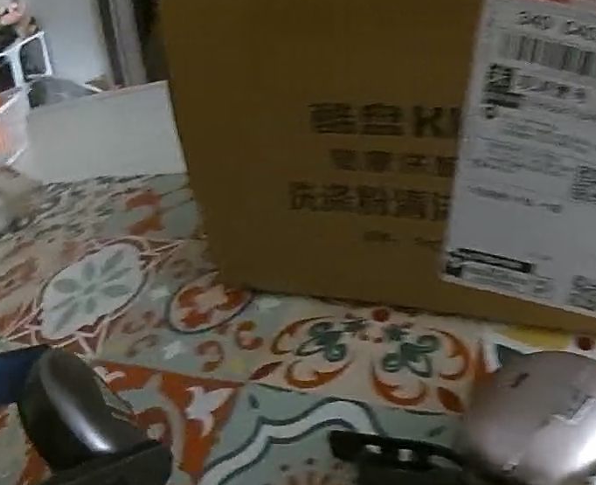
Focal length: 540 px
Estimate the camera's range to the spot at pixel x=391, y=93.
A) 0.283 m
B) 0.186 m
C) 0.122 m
B)

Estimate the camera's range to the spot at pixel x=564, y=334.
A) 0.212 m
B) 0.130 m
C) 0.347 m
A)

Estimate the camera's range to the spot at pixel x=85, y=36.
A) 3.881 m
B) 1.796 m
B)

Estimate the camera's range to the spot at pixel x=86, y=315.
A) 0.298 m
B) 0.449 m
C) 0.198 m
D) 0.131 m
A)

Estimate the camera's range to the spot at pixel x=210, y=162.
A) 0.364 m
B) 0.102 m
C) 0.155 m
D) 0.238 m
D)

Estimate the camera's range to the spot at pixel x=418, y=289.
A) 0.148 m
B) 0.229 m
B)

